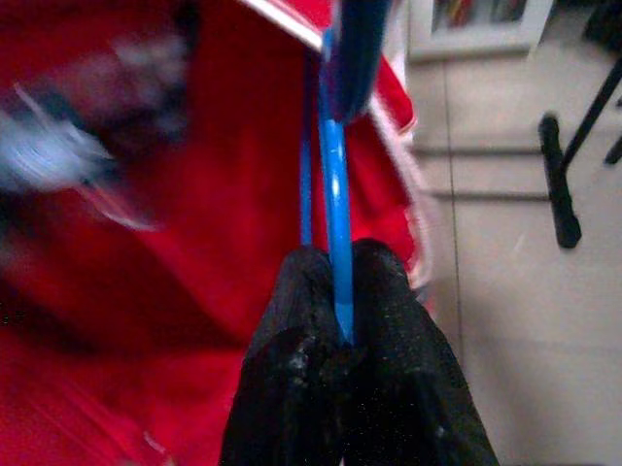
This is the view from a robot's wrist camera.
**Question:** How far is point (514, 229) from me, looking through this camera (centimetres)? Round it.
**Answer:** 88

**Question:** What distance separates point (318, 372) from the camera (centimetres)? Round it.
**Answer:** 6

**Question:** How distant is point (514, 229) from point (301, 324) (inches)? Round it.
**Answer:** 37

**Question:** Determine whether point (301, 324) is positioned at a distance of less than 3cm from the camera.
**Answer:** Nope

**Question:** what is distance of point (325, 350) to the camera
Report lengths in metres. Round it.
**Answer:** 0.06

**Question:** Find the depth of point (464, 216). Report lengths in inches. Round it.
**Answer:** 36

